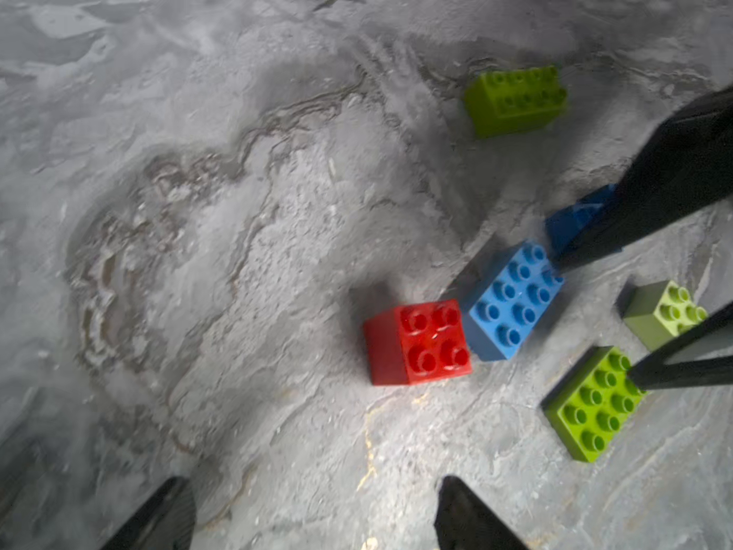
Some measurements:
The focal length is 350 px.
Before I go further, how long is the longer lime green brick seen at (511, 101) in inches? 2.7 inches
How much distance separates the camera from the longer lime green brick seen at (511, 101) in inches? 8.8 inches
